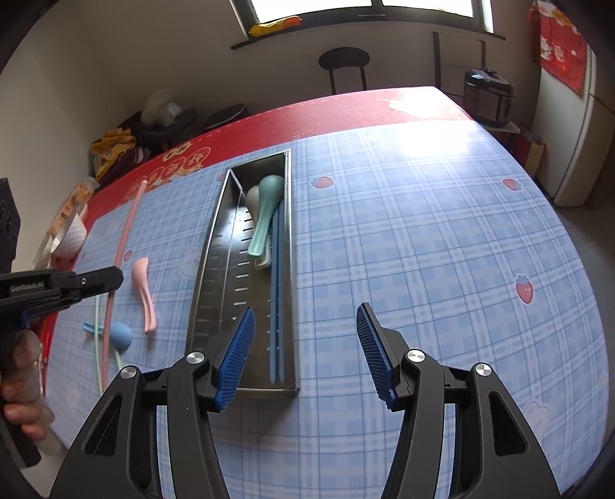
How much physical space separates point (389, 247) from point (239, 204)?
0.680 feet

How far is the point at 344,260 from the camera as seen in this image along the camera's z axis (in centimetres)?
22.7

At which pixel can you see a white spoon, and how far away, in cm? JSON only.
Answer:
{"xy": [252, 200], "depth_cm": 28.6}

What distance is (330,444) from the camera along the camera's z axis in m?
0.139

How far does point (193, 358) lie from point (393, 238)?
0.683ft

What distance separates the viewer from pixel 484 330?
15.1 cm

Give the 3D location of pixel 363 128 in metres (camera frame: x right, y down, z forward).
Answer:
(0.103, -0.218, 0.357)

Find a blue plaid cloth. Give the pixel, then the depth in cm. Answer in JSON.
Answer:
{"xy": [423, 230], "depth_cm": 22.2}

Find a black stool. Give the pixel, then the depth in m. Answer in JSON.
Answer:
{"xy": [344, 63], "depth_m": 0.838}

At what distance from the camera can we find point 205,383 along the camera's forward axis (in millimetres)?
65

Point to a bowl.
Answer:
(73,230)

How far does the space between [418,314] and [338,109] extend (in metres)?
0.426

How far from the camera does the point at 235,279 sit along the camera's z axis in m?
0.248

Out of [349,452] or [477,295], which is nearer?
[349,452]

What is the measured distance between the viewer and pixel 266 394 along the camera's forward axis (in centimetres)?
13.8

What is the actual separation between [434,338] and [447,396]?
120 millimetres

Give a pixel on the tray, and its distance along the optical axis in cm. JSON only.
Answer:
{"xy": [215, 246], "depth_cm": 24.5}

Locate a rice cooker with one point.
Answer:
(488, 96)

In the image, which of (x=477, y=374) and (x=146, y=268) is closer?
(x=477, y=374)

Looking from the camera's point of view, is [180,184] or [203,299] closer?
[203,299]

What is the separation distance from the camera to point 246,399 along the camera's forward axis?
17.5 cm

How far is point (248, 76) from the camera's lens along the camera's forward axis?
3.078ft

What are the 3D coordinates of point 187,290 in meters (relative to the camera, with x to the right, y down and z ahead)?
(-0.138, 0.043, 0.258)
